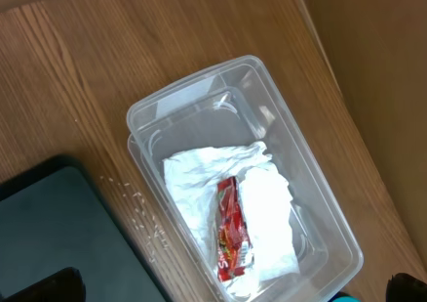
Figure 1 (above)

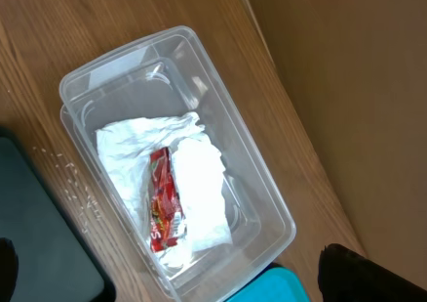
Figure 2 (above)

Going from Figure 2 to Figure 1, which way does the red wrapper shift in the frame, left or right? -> right
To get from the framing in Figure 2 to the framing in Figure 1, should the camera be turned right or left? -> left
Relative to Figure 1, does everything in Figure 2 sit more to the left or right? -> left
